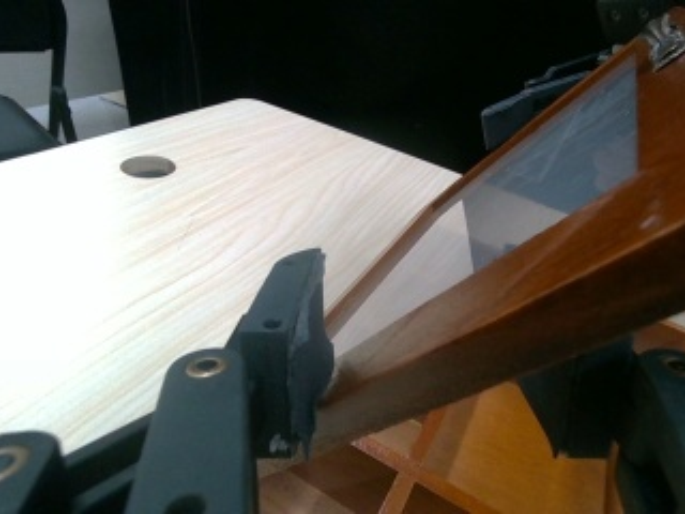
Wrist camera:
Between the surface at (414, 384) and the surface at (360, 155), what's the distance? Tell me briefly. ~51.5 cm
Which of the two, the surface at (159, 31) or the surface at (360, 155), is further from the camera? Tell me briefly. My answer is the surface at (159, 31).
Quick one: the surface at (217, 61) nearer the lens than the surface at (215, 178)? (yes/no) no
Depth estimate for the surface at (377, 459), please. Tell me briefly. It's about 18.8 cm away.
Where along the depth axis is the surface at (52, 405), counting from the camera? Tell me briefly. Roughly 24.6 cm.
